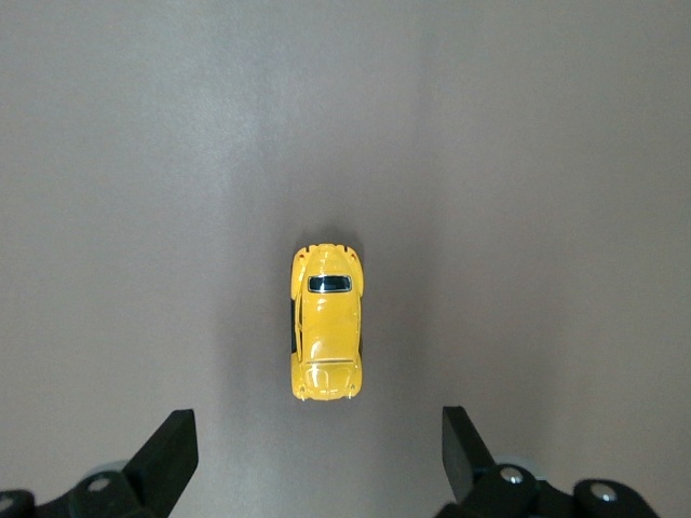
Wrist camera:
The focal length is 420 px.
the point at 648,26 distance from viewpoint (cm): 28
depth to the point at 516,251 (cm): 30
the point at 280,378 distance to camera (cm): 30
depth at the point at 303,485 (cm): 31
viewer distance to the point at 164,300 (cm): 27
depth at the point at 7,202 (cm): 25
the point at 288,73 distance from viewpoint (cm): 26
